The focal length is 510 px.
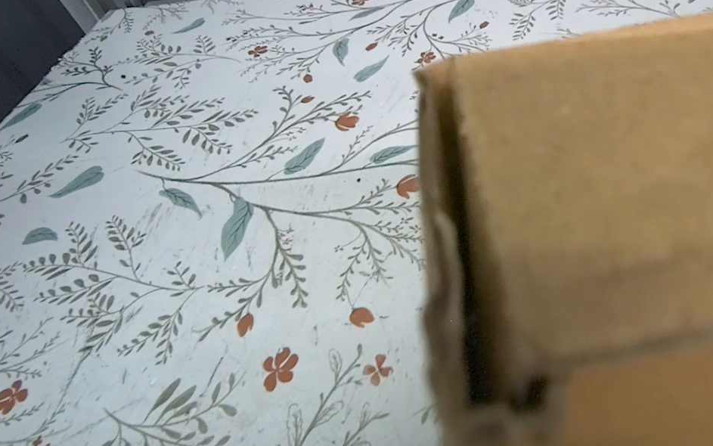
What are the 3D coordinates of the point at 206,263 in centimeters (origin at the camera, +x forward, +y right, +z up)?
(30.5, -7.4, -1.7)

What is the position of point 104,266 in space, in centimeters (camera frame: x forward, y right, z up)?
(32.9, -13.0, -1.8)

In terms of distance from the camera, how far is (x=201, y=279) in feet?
0.99

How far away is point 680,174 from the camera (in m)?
0.05

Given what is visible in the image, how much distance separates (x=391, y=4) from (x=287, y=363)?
28.1 centimetres

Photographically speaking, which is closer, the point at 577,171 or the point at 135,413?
the point at 577,171

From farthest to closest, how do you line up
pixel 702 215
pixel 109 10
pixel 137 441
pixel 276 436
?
pixel 109 10 → pixel 137 441 → pixel 276 436 → pixel 702 215

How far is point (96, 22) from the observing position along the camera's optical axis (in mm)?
569

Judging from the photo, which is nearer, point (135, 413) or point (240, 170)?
point (135, 413)

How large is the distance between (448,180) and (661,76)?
0.03m

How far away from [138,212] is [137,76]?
0.489ft

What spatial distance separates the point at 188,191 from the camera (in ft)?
1.13

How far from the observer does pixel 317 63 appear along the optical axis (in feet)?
1.27

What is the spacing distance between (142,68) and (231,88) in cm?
9.9

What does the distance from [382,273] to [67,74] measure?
357mm

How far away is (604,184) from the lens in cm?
5.5

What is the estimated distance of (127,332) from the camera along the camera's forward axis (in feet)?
0.97

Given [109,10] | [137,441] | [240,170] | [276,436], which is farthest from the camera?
[109,10]

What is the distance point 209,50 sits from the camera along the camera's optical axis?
0.44 metres

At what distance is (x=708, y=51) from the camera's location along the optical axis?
0.196ft

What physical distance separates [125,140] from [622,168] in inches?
15.51

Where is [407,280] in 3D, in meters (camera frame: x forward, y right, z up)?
(0.256, 0.027, -0.025)

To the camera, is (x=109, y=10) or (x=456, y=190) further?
(x=109, y=10)
